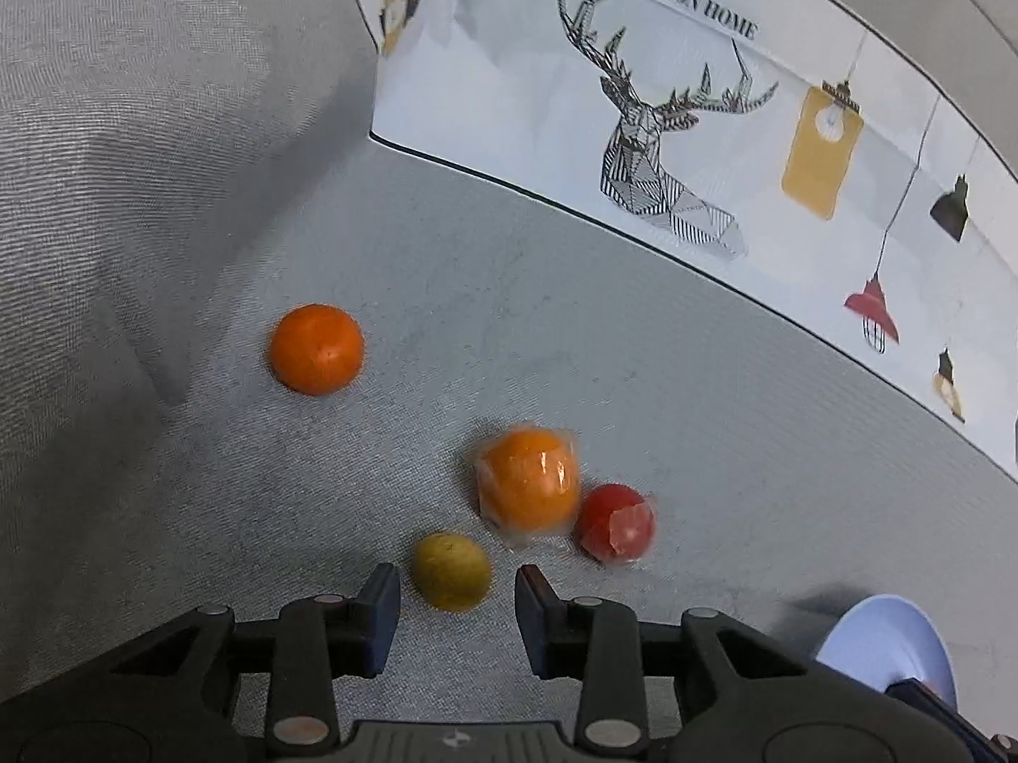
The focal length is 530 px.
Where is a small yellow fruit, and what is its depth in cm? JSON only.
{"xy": [449, 565], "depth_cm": 17.8}
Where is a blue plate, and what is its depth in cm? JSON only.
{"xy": [882, 642], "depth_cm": 22.2}
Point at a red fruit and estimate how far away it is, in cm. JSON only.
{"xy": [616, 517], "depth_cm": 20.1}
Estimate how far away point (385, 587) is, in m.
0.12
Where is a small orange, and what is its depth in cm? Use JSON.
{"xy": [319, 343], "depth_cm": 19.9}
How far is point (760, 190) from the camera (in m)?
0.34
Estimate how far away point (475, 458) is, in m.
0.22
